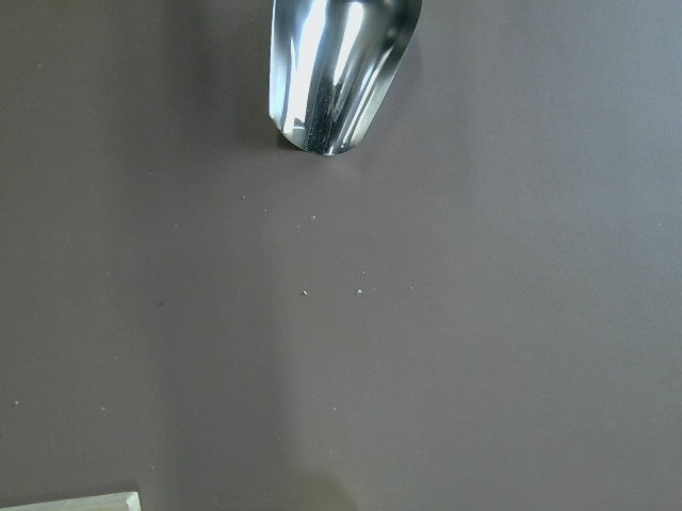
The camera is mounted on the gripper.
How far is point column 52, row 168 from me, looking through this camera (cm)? 36.5 cm
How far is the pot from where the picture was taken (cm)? not in this picture
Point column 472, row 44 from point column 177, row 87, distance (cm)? 21.8 cm
